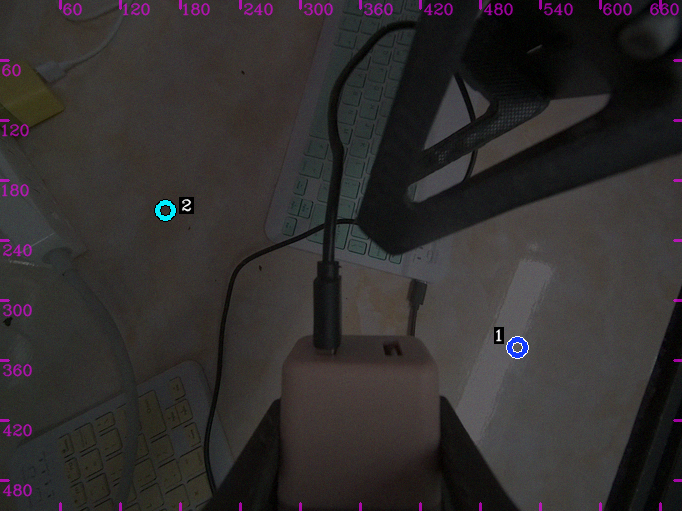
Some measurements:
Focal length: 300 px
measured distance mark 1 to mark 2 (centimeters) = 30.3
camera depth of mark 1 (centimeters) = 22.5
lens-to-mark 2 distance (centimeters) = 26.2
